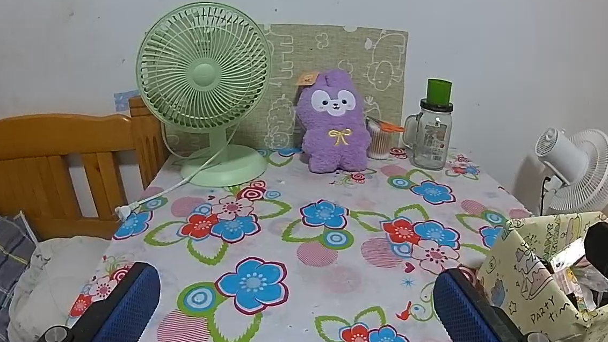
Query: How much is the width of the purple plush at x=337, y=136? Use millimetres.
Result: Approximately 124 mm.
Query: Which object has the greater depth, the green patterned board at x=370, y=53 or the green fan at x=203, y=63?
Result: The green patterned board is the farther one.
